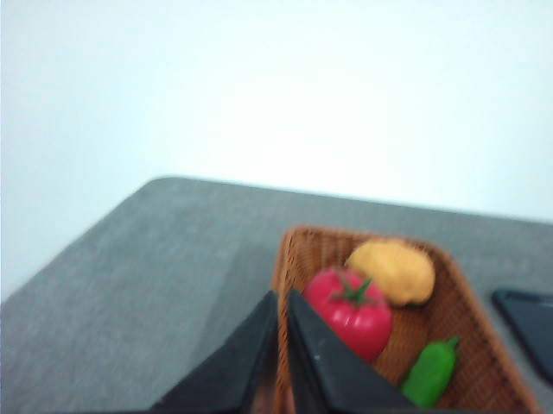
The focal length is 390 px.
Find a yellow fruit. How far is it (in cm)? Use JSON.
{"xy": [393, 272], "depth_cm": 41.4}
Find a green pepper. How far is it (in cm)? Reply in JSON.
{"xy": [429, 373], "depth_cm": 31.5}
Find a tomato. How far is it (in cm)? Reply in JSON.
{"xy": [350, 311], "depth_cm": 32.2}
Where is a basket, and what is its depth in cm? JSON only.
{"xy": [298, 260], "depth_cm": 45.8}
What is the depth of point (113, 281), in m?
0.446
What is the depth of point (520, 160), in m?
0.727
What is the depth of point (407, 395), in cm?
29.6
